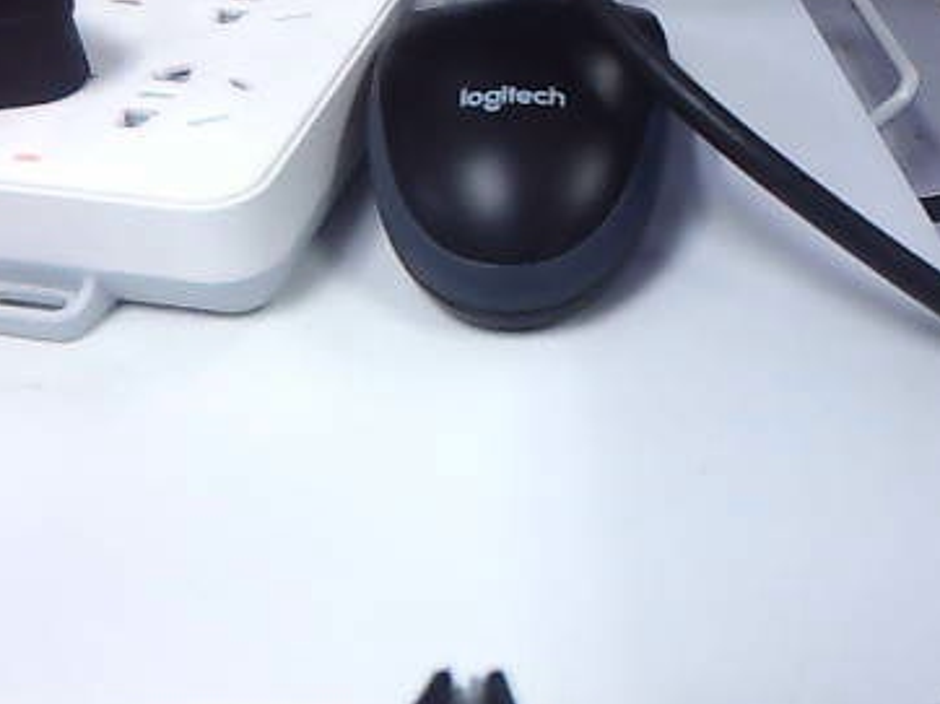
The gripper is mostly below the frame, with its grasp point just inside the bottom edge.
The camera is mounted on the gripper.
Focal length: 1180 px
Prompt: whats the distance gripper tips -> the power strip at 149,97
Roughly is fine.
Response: 0.17 m, roughly.

